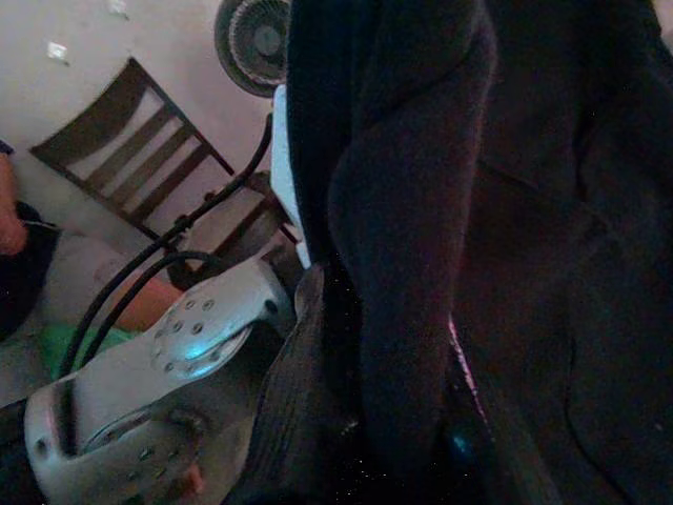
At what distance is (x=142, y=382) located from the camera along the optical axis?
18.4 centimetres

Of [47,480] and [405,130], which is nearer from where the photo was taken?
[405,130]

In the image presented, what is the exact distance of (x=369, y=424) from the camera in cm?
6.4

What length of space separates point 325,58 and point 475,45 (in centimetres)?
2.6

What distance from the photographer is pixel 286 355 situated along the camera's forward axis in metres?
0.06

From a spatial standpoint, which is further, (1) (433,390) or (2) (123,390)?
(2) (123,390)

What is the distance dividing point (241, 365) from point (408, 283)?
0.455ft

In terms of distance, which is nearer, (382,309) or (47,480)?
(382,309)

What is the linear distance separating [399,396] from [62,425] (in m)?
0.19

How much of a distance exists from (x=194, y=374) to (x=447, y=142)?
0.15 meters

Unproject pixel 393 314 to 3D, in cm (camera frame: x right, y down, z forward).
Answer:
(0.8, 0.9, 5.7)

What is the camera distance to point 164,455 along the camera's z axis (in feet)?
0.61

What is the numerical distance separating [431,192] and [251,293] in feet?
0.45

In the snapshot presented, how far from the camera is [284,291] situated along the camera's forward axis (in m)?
0.19

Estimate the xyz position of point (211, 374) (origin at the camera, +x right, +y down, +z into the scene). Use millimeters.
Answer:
(-51, 52, 176)

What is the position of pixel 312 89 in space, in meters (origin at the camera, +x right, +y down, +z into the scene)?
(-0.004, -0.030, 0.079)

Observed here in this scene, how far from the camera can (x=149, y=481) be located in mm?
190

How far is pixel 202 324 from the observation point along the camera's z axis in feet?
0.61

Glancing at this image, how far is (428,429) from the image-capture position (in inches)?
2.16

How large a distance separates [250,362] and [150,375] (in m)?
0.04

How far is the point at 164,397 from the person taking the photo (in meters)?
0.18
